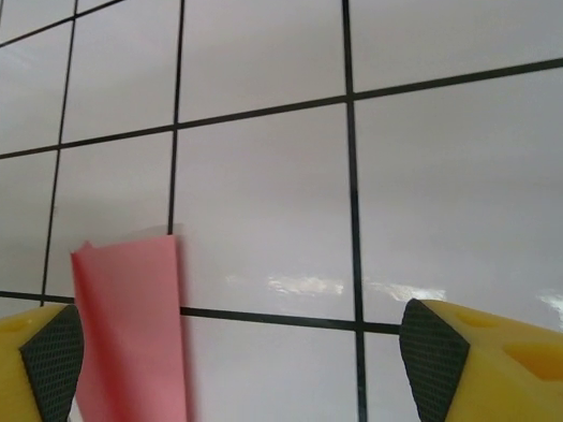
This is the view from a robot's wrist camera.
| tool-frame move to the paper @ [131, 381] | 0.056 metres left; 0.127 metres down; 0.080 metres forward. |
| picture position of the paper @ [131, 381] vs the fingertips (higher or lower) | Lower. |
